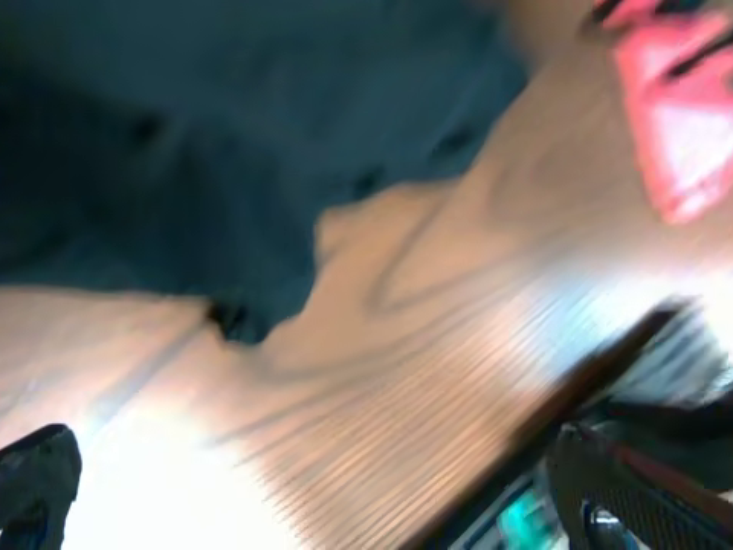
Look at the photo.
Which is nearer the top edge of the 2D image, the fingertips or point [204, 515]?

the fingertips

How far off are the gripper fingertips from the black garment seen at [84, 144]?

about 22.3 cm

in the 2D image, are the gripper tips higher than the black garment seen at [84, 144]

no

